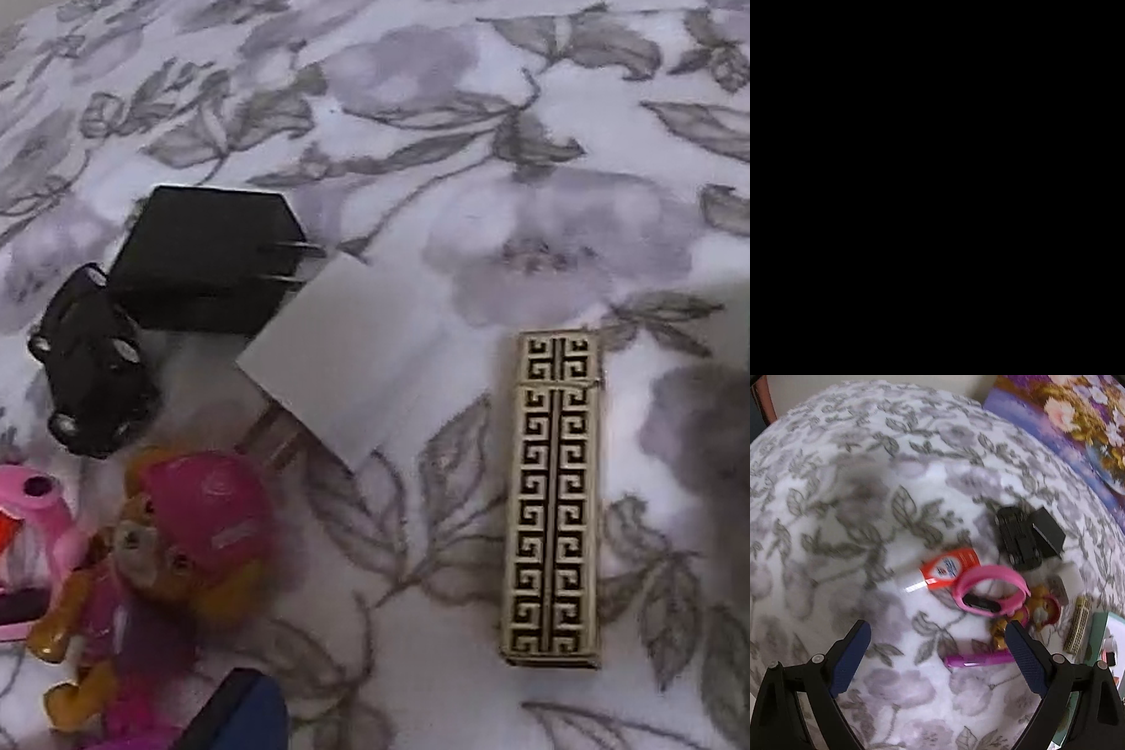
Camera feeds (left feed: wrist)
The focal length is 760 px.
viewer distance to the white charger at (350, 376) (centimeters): 18.3
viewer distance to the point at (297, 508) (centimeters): 19.8
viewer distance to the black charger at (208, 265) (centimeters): 22.0
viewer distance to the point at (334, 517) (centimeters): 19.3
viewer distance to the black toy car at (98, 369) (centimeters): 21.2
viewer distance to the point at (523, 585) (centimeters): 15.4
